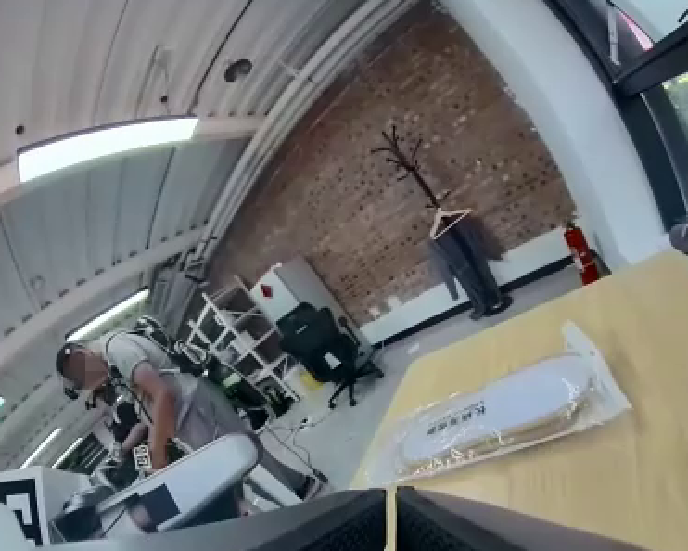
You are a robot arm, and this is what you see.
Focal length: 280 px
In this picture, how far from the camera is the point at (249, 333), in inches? about 169.0 inches
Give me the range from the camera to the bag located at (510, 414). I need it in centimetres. about 25.3 centimetres
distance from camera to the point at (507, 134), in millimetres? about 1964 millimetres
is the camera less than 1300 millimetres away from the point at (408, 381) yep
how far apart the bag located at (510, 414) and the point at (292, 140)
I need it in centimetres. about 322.5 centimetres
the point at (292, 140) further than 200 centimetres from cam yep
